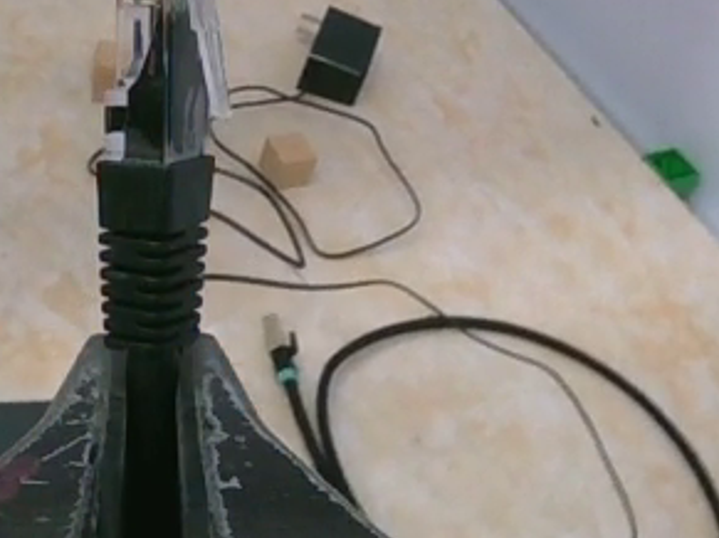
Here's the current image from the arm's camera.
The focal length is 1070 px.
- Please report the distance between the lens and point column 65, row 198. A rough figure will do.
- ~62cm.
- By what amount is point column 707, row 307 deeper than point column 156, row 122? A rough figure will do.
- ~63cm.
- Which has the lower depth value, point column 408, row 151 or point column 416, row 23?
- Point column 408, row 151.
- What's the camera's distance to point column 505, row 156? A rough figure will do.
- ~78cm.
- How far from the camera would you say point column 357, row 35 is? A rough figure will do.
- ~78cm.
- Point column 357, row 35 to point column 408, row 151, how far? A rough figure will do.
- ~10cm.
